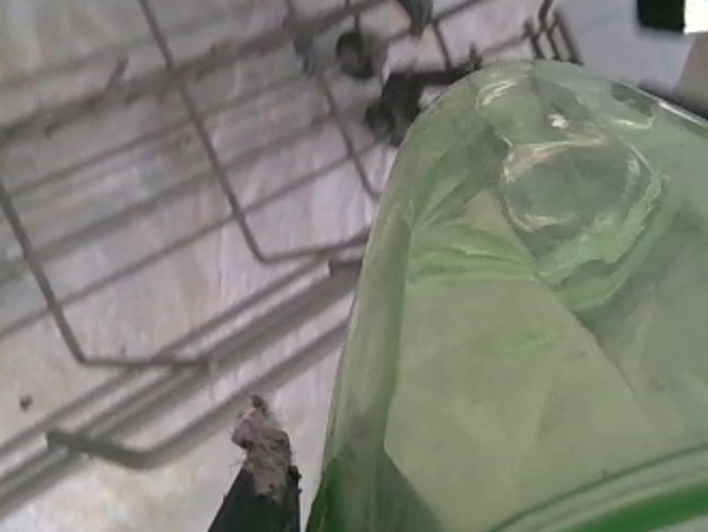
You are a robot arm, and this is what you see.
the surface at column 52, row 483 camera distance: 39.8 centimetres
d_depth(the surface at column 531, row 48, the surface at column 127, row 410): 22.9 centimetres
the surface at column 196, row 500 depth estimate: 44.4 centimetres
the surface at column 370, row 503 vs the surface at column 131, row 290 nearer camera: the surface at column 370, row 503
